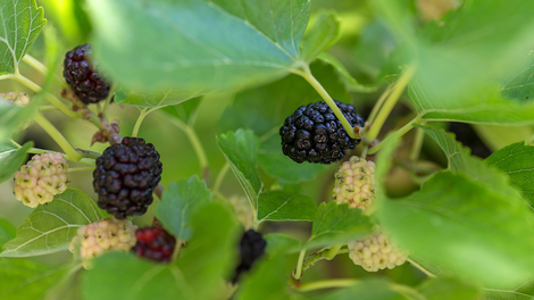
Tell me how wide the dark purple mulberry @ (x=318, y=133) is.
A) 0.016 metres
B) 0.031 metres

A)

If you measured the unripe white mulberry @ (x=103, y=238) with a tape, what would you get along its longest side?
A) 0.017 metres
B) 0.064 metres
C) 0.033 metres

A)

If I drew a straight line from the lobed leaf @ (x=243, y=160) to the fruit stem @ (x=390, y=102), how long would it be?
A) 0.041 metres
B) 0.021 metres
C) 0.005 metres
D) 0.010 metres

A)

